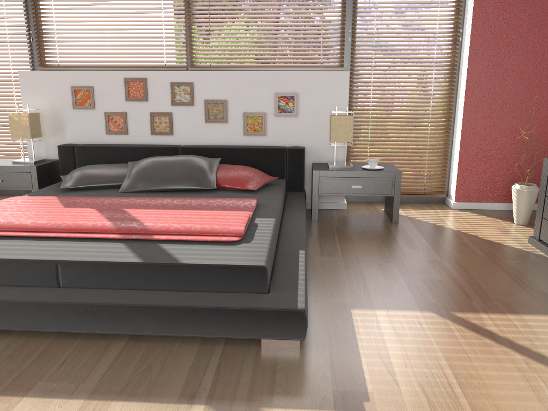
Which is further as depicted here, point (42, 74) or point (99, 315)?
point (42, 74)

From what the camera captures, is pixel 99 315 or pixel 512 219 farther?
pixel 512 219

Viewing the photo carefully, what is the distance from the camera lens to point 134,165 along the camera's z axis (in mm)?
3652

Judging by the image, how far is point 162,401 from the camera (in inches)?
64.0

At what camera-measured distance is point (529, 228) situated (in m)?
3.70

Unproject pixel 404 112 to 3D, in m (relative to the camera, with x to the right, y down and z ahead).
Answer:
(1.20, -0.85, 4.34)

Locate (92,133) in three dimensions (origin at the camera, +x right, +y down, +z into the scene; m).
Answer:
(-1.63, -0.65, 4.27)

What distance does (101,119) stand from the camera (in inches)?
167

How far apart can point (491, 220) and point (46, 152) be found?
155 inches

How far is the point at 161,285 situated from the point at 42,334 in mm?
562

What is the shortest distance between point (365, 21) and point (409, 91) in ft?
2.44

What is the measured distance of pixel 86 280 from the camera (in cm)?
208

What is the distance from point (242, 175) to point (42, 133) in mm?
2046

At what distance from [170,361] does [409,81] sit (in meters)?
3.37

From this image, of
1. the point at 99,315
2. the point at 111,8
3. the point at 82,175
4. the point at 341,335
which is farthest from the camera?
the point at 111,8

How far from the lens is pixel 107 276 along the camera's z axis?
6.80 ft

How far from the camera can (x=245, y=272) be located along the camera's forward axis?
203 cm

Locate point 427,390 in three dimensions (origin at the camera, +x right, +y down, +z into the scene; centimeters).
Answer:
(55, 66, 169)

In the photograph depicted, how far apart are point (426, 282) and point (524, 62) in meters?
2.47

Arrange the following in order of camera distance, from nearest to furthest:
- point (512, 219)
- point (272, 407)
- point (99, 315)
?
1. point (272, 407)
2. point (99, 315)
3. point (512, 219)

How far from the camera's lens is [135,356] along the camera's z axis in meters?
1.90

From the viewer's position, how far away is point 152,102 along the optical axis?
417 centimetres

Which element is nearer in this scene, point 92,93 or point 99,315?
point 99,315
